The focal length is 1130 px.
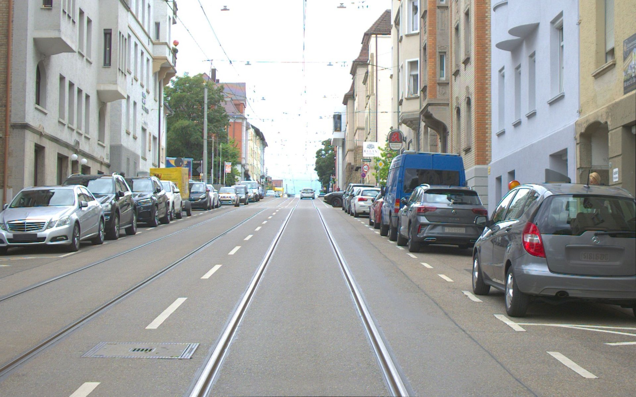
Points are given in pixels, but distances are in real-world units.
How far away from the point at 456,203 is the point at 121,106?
34185 millimetres

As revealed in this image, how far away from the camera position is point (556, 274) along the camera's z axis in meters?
12.8

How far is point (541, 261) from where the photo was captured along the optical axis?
1285 cm

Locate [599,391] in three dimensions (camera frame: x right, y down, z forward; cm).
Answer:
(214, 148, 856)

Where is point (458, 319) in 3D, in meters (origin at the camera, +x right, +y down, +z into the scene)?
(1.64, 1.42, 13.04)

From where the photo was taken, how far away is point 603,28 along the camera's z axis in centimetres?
2334

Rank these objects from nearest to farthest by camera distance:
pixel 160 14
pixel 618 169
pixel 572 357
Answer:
pixel 572 357 → pixel 618 169 → pixel 160 14

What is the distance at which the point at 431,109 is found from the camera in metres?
57.2

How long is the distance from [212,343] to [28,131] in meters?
27.9

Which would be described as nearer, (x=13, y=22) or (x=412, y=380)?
(x=412, y=380)

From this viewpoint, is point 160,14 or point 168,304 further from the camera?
point 160,14

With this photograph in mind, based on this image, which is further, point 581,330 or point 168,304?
point 168,304

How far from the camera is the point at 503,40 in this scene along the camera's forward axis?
35.7m

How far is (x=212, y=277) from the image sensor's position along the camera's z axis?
1781 centimetres

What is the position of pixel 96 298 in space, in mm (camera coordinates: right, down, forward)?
(-2801, 1315, 14477)

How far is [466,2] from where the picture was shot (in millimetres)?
44421

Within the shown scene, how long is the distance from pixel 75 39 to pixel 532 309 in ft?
93.5

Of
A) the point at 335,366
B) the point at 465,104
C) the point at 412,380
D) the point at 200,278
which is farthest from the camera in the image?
the point at 465,104

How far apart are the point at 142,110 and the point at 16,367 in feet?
169

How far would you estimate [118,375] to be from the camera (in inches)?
348

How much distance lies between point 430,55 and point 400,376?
1945 inches

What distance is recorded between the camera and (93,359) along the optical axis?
31.3ft

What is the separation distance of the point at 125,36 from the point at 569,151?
2856cm
